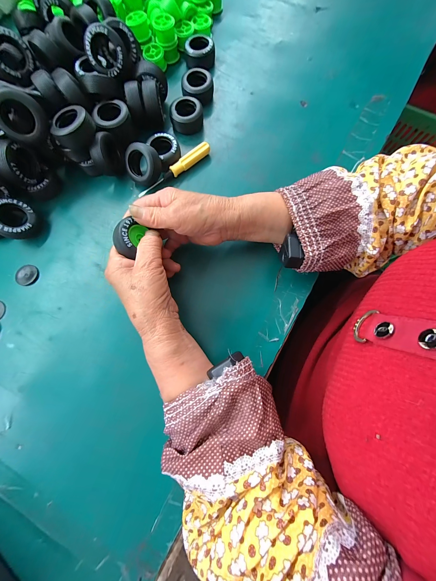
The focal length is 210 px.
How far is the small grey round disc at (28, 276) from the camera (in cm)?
27.8
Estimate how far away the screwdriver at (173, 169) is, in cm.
30.4
